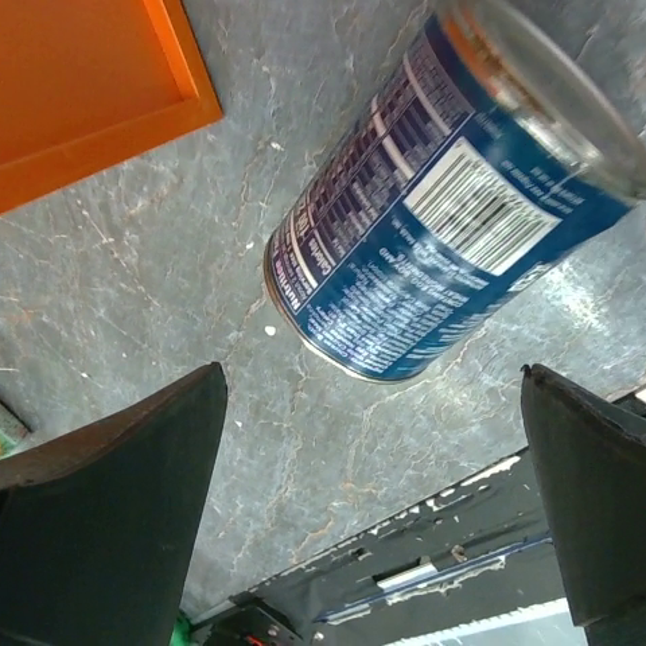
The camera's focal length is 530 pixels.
Q: lateral offset of the tin at <487, 162> from the gripper fingers?
Options: right 3.0 centimeters | left 3.0 centimeters
A: right 3.0 centimeters
Q: Tell me the along-axis distance from the gripper's tips to the tin at <487, 162>.
Options: 0.8 centimeters | 1.3 centimeters | 3.4 centimeters | 2.1 centimeters
A: 3.4 centimeters
